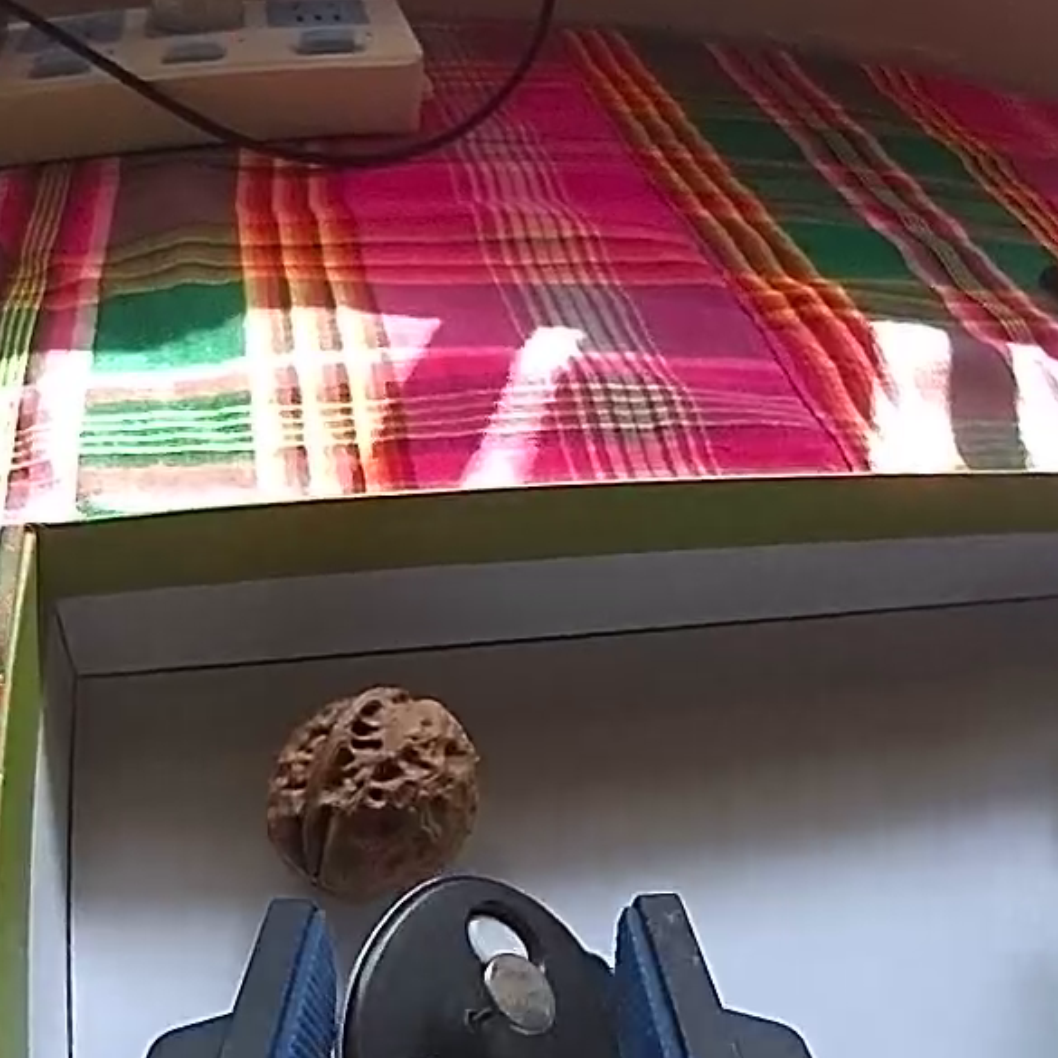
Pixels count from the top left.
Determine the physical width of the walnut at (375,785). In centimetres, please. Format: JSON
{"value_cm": 2.8}
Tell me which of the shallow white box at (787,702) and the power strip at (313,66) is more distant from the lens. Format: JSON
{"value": "power strip"}
